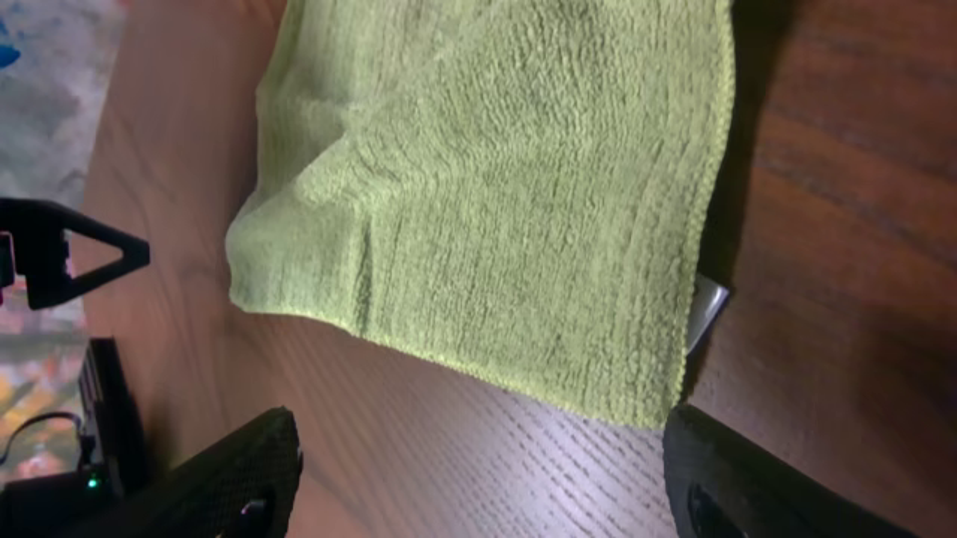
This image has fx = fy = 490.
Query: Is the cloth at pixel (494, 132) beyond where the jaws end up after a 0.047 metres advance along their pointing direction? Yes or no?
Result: Yes
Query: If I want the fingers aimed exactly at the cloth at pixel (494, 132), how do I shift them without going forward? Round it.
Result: Right by 0.01 metres / up by 0.04 metres
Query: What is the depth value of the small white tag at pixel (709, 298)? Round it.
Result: Around 0.13 metres
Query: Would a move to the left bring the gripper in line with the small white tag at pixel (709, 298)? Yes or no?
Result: No
